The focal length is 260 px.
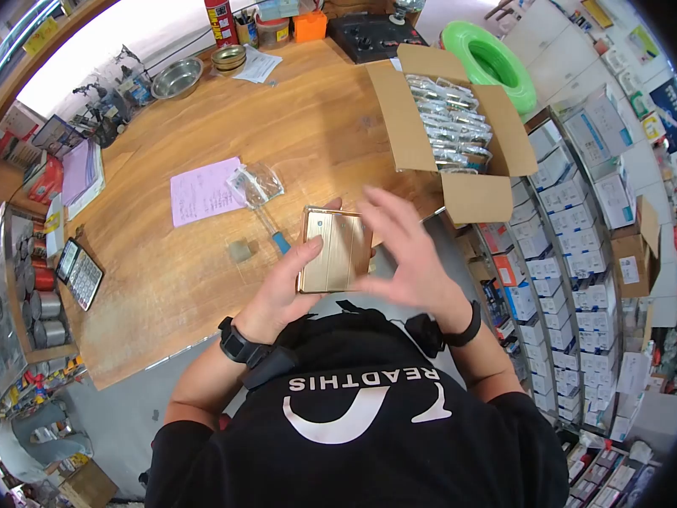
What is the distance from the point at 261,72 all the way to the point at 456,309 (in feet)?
2.49

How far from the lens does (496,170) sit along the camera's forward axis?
555mm

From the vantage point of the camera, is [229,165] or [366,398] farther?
[229,165]

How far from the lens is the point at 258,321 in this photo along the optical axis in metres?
0.28

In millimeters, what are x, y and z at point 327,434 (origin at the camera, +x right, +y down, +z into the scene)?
(-7, 150, 179)

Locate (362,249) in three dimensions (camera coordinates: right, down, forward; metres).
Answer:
(0.027, -0.005, 0.288)

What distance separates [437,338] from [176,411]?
343 mm

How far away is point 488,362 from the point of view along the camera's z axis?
0.938 ft

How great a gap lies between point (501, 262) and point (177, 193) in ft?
4.26

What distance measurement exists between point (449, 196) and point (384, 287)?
1.078 ft

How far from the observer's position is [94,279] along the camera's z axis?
454mm

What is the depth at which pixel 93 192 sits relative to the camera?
18.94 inches

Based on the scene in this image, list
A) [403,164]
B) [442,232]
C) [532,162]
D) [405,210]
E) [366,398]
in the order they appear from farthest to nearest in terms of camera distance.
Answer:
[442,232] > [532,162] > [403,164] > [405,210] > [366,398]

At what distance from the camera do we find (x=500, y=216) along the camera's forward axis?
0.51 meters

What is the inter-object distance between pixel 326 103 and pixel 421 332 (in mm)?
586

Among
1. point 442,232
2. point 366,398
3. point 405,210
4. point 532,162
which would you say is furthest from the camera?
point 442,232

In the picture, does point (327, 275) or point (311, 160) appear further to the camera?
point (311, 160)

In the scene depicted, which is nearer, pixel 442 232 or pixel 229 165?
pixel 229 165

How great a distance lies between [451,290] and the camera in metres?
0.27

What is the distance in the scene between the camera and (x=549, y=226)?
718 mm

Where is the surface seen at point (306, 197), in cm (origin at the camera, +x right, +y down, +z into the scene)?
(-7.0, -12.4, 56.4)

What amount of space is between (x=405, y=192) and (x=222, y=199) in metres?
0.43

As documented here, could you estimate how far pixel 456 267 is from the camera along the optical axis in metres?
1.41
